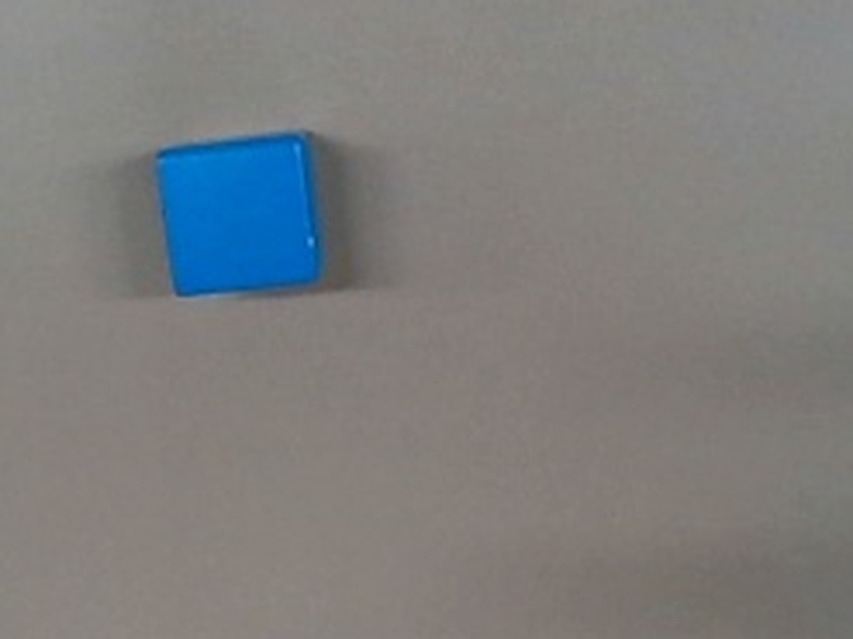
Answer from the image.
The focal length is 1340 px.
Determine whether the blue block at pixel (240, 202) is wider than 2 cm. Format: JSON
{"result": true}

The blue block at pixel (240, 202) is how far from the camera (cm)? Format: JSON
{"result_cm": 45.7}

